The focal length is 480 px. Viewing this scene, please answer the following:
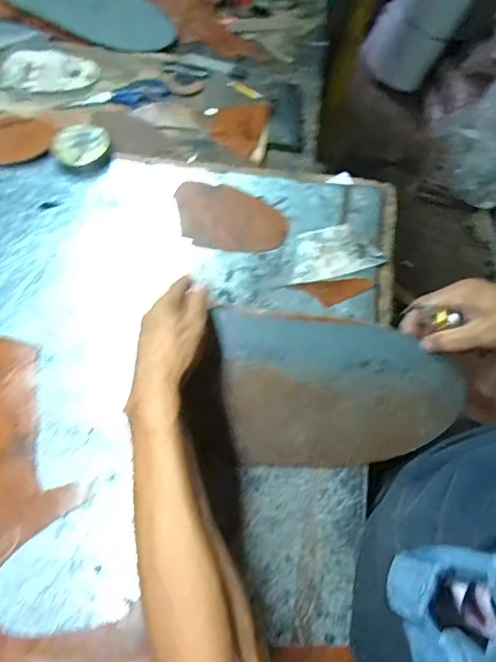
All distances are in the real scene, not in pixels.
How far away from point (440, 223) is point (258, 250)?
1.340 metres

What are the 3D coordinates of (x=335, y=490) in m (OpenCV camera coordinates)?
(0.090, 0.163, 0.494)

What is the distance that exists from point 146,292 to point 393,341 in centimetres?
29.8

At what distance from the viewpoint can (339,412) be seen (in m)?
0.490

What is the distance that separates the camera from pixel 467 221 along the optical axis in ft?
5.607

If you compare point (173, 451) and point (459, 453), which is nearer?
point (173, 451)

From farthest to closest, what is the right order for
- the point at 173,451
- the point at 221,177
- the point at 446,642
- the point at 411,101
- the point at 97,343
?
the point at 411,101 > the point at 221,177 > the point at 97,343 > the point at 173,451 > the point at 446,642

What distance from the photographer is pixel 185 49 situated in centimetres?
85.9

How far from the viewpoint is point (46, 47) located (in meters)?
0.824

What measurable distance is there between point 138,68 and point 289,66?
0.863 feet

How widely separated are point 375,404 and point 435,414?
60 mm

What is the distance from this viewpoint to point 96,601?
44.6cm

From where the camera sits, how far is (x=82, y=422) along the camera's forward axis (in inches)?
20.53

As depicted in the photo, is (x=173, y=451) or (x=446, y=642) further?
(x=173, y=451)

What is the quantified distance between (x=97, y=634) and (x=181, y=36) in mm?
938

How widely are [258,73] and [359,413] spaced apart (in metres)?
0.639

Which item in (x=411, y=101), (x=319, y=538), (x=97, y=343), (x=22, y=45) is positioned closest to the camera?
(x=319, y=538)

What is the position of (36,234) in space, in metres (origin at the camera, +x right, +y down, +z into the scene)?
(-0.270, -0.123, 0.615)

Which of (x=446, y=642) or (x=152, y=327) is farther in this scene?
(x=152, y=327)

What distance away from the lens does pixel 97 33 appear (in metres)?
0.846

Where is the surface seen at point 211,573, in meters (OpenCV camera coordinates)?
(-0.023, 0.153, 0.306)

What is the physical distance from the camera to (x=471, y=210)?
1682 millimetres

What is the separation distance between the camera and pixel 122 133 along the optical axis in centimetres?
73.5
